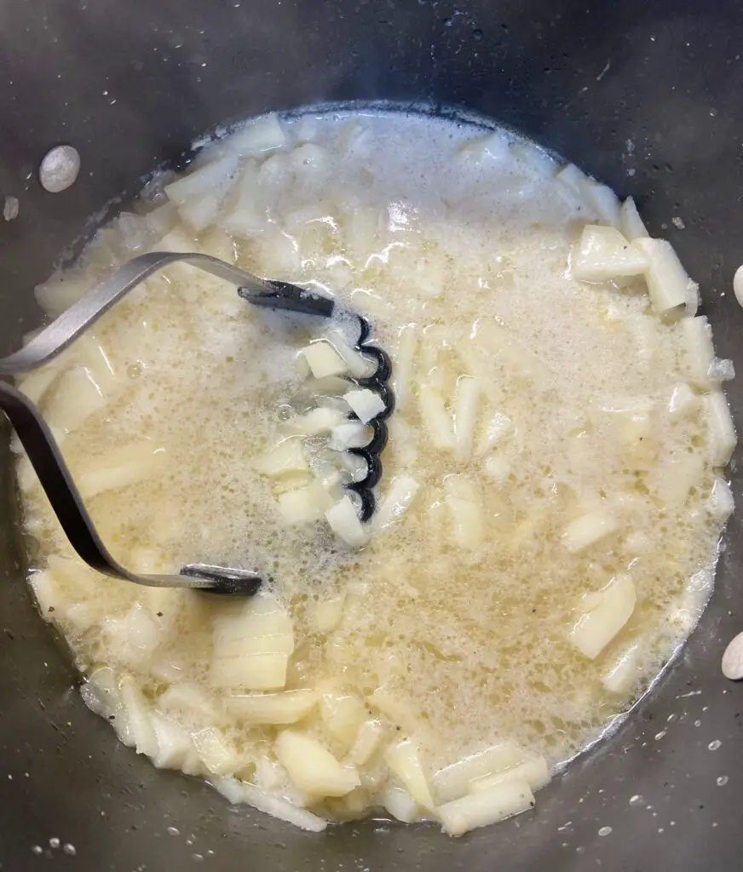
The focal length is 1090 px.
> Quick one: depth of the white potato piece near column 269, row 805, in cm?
33.7 cm.
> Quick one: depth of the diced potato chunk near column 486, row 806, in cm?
33.4 cm.
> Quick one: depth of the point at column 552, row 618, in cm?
35.0 cm.
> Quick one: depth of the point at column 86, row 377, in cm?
36.4 cm.
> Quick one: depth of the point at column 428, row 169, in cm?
39.5 cm.
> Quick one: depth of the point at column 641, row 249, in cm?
37.6 cm.
